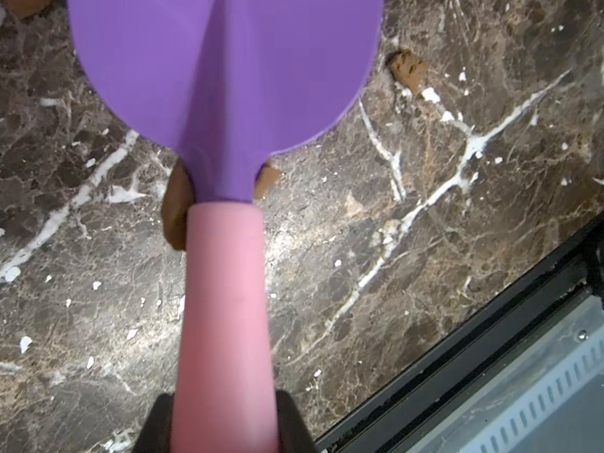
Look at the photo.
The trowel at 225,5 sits 7.5 cm from the camera.
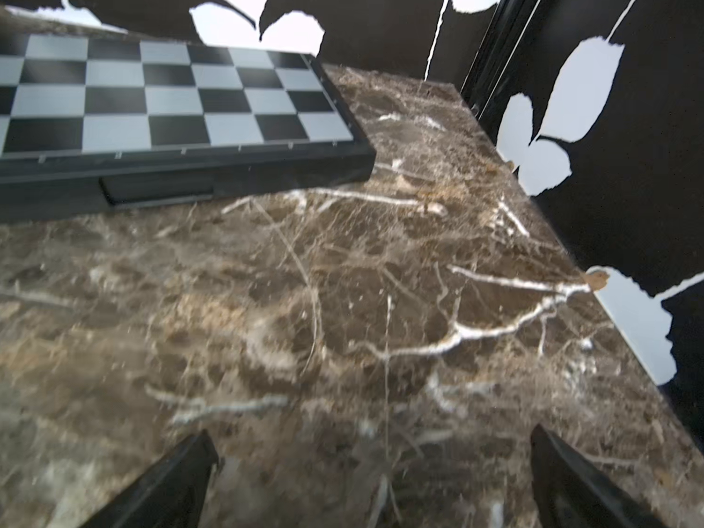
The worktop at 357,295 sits 19.3 cm from the camera.
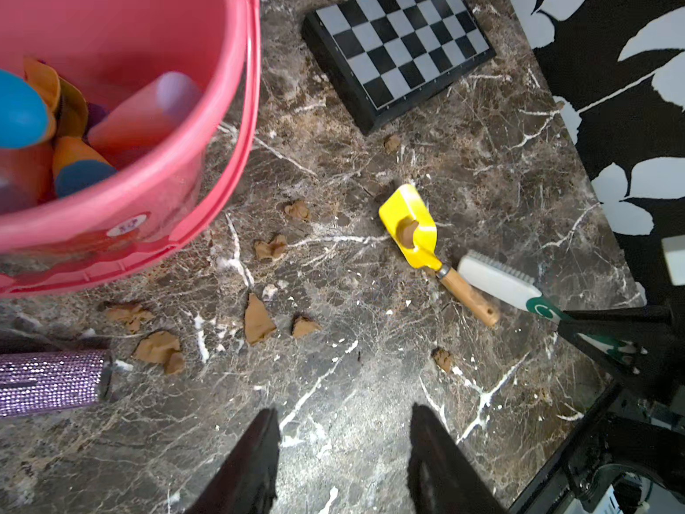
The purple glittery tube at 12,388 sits 18.6 cm from the camera.
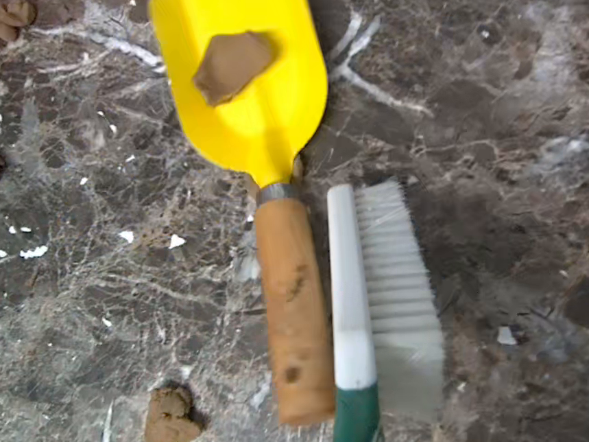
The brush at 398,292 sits 12.6 cm from the camera.
